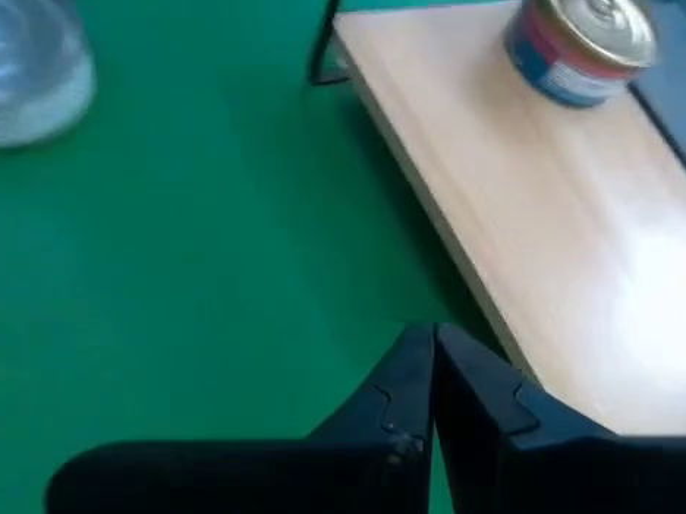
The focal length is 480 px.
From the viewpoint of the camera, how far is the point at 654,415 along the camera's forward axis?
215 mm

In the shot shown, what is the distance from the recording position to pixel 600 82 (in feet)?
0.880

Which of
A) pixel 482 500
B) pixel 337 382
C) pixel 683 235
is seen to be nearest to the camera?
pixel 482 500

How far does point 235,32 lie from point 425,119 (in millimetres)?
131

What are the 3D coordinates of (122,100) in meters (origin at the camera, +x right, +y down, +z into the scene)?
(-0.111, -0.080, 0.250)

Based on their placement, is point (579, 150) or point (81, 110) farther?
point (579, 150)

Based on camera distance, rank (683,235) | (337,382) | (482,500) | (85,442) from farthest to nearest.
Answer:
1. (683,235)
2. (337,382)
3. (85,442)
4. (482,500)

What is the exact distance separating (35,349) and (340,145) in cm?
17.7

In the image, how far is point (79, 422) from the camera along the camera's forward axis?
19.0cm

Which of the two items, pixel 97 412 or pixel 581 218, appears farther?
pixel 581 218

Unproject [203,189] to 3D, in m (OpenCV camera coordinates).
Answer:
(-0.069, -0.034, 0.243)

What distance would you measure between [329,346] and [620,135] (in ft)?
0.767

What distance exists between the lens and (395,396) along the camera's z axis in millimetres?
68

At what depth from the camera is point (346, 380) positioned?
0.739 feet

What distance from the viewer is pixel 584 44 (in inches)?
9.86

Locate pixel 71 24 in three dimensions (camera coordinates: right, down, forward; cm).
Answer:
(-12.1, -10.4, 22.2)

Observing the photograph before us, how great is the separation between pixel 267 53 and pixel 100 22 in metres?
0.088

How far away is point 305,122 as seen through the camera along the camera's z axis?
278mm

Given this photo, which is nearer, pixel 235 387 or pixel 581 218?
pixel 235 387

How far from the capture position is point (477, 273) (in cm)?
21.9

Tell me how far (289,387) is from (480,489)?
0.521ft

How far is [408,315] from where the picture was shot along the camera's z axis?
0.247 meters

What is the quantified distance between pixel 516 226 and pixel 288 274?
11.9cm
